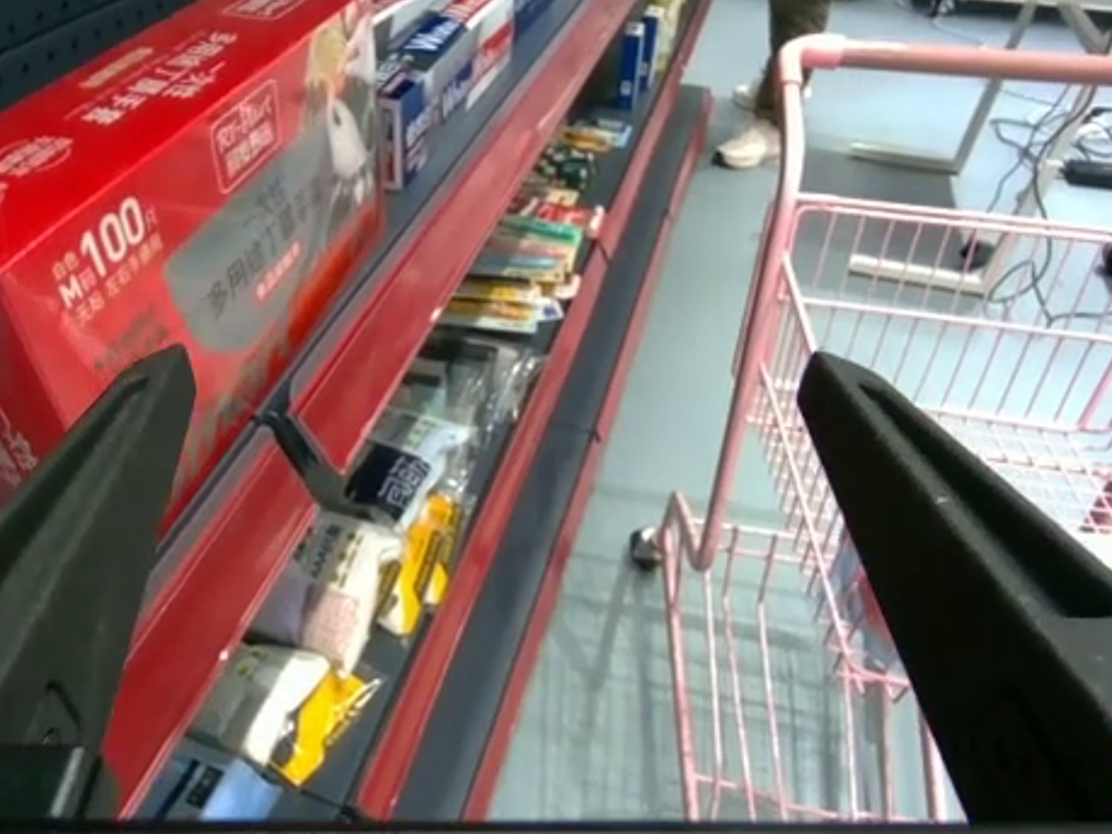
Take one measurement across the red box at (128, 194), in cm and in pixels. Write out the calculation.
Physical span ~ 12.8 cm
Opposite edges: (62, 78), (250, 406)
Span in pixels = sqrt((250 - 62)**2 + (406 - 78)**2) = 378 px
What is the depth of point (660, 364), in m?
1.647
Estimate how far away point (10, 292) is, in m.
0.193
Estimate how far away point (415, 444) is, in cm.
72.8
